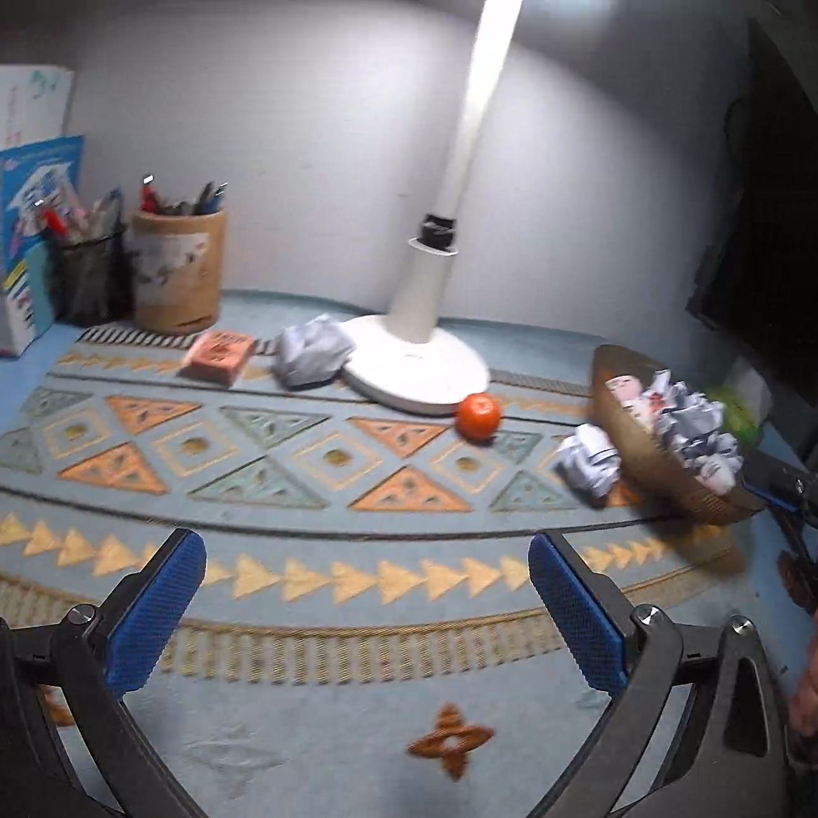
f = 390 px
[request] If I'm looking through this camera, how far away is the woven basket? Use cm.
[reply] 25.3
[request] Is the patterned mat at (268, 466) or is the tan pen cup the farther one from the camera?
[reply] tan pen cup
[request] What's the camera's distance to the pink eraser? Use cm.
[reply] 29.6
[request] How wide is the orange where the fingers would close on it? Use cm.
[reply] 3.7
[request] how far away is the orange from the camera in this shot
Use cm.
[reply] 29.7
